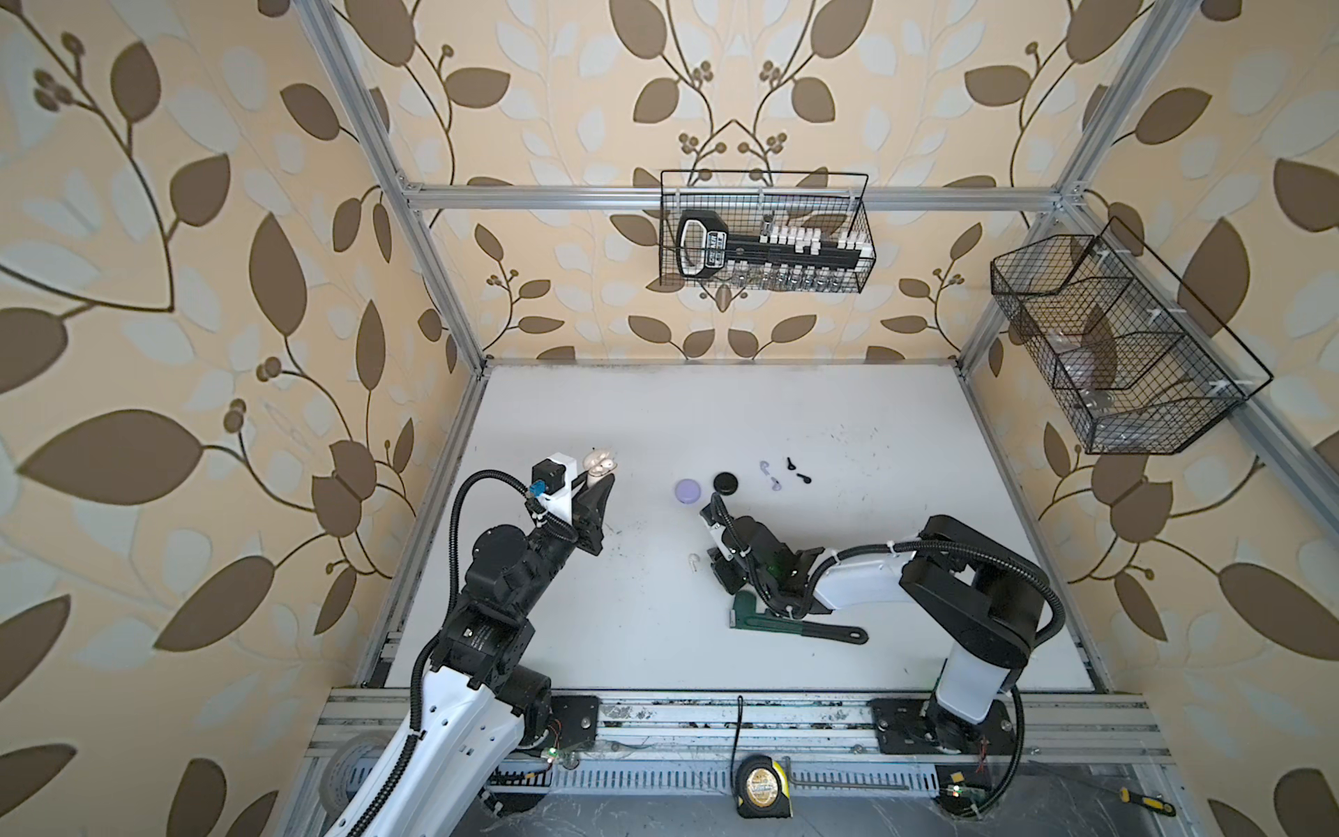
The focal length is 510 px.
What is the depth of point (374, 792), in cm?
45.1
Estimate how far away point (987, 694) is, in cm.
56.8
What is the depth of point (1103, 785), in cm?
70.3
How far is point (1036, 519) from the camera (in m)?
1.02
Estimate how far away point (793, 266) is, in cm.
87.6
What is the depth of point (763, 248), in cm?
84.4
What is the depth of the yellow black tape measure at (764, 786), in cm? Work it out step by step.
Edges: (736, 786), (791, 786)
Real size ≈ 7.3 cm
Size in the image = 791 - 736 = 55 px
Depth = focal length * real size / size in the image = 510 * 7.3 / 55 = 67.7 cm
